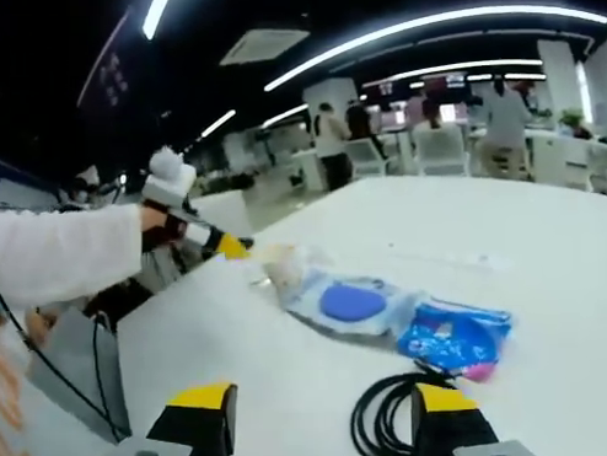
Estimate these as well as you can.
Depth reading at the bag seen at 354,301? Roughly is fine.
Approximately 38 centimetres.

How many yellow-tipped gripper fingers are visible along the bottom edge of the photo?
Two

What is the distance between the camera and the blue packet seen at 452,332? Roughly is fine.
It's about 26 centimetres away.

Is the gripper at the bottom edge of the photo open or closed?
The gripper is open.

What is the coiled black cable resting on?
A white table

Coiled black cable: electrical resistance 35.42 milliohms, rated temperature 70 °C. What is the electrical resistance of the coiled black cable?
The coiled black cable's electrical resistance is 35.42 milliohms.

